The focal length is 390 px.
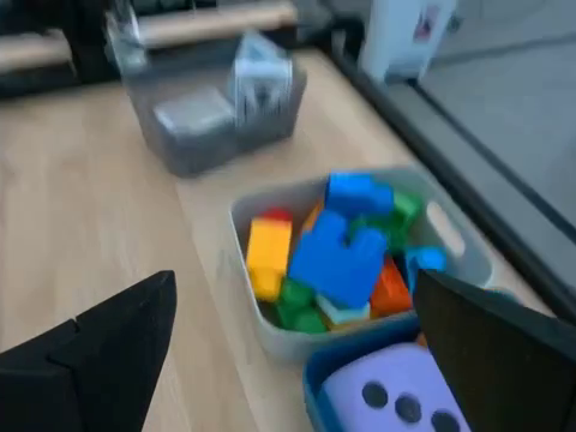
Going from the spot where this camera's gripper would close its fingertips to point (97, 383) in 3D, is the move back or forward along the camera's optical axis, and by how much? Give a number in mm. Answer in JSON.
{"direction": "back", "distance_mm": 47}

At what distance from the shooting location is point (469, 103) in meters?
2.119

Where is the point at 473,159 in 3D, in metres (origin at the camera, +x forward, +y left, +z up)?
(1.843, -0.841, 0.260)

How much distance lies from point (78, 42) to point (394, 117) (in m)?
0.447

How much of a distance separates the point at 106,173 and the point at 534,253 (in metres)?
0.478

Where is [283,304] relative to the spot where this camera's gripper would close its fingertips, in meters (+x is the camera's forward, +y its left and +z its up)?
(0.202, 0.005, -0.051)

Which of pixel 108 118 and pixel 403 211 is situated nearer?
pixel 403 211

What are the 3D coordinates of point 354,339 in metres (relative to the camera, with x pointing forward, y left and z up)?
(0.289, -0.048, -0.090)

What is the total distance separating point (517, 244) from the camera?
414 mm

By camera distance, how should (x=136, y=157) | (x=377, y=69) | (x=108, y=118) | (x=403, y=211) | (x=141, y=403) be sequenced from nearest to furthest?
(x=141, y=403) < (x=403, y=211) < (x=136, y=157) < (x=108, y=118) < (x=377, y=69)

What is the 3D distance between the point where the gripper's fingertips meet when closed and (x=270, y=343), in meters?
0.202

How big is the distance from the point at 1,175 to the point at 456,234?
0.503m

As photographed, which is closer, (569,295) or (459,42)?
(569,295)

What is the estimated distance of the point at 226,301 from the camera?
36.3cm

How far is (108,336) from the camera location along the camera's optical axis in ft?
0.216

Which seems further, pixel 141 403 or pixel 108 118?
pixel 108 118

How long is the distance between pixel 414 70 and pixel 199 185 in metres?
2.049

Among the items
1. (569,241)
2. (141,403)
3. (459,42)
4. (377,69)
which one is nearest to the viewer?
(141,403)

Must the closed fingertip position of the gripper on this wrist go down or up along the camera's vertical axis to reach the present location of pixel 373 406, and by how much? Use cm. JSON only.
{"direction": "down", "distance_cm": 9.8}

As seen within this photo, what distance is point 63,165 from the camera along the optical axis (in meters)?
0.456

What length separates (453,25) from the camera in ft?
8.779

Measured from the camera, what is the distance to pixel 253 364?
1.080ft

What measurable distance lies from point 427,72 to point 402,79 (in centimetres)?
19.1

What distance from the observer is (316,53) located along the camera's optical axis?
66.7 centimetres

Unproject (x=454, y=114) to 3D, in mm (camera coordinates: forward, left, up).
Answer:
(2048, -839, 516)

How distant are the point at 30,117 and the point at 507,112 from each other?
220.6cm

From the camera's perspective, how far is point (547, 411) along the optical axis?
0.066 m
